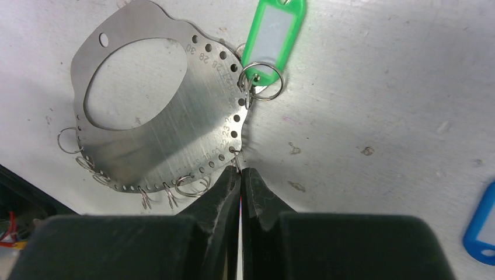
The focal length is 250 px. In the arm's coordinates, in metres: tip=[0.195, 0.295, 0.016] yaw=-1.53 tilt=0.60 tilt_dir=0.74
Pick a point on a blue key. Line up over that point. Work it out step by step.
Blue key: at (481, 224)
Spot straight below the gripper: (248, 162)
Gap right in the image: about 0.119 m
Gap up in the image: about -0.006 m
Image right, in the arm's axes = (cos(yaw), sin(yaw)) = (cos(-1.53), sin(-1.53)) = (0.041, -0.999)
Image up, in the arm's axes = (-sin(yaw), cos(yaw)) = (0.999, 0.041)
Move = gap right * image right + gap up * image up = 0.119 * (0.041, -0.999) + (-0.006) * (0.999, 0.041) = (-0.001, -0.119) m
Target = tip + move = (0.195, 0.295) + (-0.001, -0.119) = (0.194, 0.176) m
Distance to move = sqrt((-0.001)^2 + (-0.119)^2) = 0.119 m
Lined up to begin with (within 0.02 m)? 0.119 >= 0.02, so no
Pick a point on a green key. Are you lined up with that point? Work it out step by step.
Green key: at (273, 32)
Spot straight below the gripper: (248, 162)
Gap right in the image: about 0.013 m
Gap up in the image: about 0.076 m
Image right, in the arm's axes = (cos(yaw), sin(yaw)) = (cos(-1.53), sin(-1.53)) = (0.041, -0.999)
Image up, in the arm's axes = (-sin(yaw), cos(yaw)) = (0.999, 0.041)
Move = gap right * image right + gap up * image up = 0.013 * (0.041, -0.999) + 0.076 * (0.999, 0.041) = (0.076, -0.010) m
Target = tip + move = (0.195, 0.295) + (0.076, -0.010) = (0.271, 0.285) m
Distance to move = sqrt(0.076^2 + (-0.010)^2) = 0.077 m
Lined up (within 0.02 m)? 0.077 >= 0.02, so no
